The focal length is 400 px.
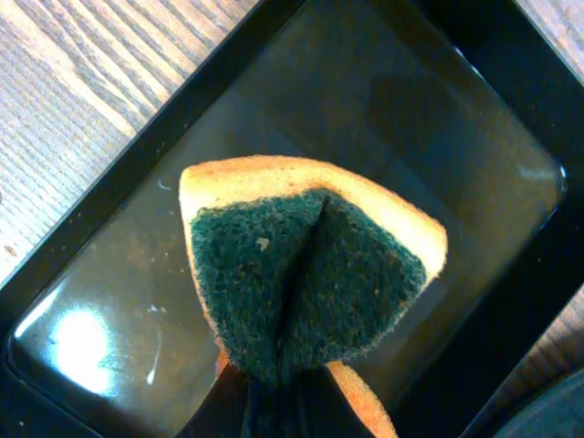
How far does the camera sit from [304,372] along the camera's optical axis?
2.94 inches

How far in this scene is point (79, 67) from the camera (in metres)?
0.171

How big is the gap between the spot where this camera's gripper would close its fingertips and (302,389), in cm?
2.7

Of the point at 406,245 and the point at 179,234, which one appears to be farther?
the point at 179,234

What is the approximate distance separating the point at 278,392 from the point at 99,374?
0.469 ft

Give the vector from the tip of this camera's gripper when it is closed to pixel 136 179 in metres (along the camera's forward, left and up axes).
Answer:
(0.075, 0.063, 0.051)

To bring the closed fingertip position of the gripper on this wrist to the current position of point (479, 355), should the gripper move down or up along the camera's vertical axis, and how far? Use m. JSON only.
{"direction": "down", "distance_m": 0.033}

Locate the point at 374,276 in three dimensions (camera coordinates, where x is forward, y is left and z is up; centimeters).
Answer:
(7.1, -1.5, -1.0)

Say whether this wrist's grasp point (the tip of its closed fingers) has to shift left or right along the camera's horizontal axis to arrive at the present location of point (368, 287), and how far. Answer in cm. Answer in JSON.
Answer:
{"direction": "right", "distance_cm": 1.9}

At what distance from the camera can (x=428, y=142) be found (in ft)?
0.675

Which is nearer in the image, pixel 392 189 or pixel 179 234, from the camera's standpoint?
pixel 179 234

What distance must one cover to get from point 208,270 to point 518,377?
236 mm

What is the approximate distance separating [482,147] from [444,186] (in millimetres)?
29

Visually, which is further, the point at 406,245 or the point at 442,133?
the point at 442,133

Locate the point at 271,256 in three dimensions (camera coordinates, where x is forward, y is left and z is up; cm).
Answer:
(7.3, 0.4, -0.7)

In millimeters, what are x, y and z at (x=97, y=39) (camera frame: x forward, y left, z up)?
(172, 87, 80)

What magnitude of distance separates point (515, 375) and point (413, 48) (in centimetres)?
19.3

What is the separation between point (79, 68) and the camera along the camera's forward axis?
0.171 metres

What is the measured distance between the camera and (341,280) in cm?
7.3

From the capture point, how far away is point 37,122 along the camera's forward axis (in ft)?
0.554

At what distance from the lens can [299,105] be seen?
0.190 m

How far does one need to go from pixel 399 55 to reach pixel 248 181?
0.158m

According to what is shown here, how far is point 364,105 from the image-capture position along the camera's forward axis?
19.7 cm

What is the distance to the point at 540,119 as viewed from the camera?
20.7cm

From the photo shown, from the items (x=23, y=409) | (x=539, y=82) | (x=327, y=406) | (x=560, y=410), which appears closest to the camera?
(x=327, y=406)

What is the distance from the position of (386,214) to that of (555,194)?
197mm

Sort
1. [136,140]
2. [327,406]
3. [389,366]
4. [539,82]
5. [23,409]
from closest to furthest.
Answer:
[327,406], [136,140], [23,409], [539,82], [389,366]
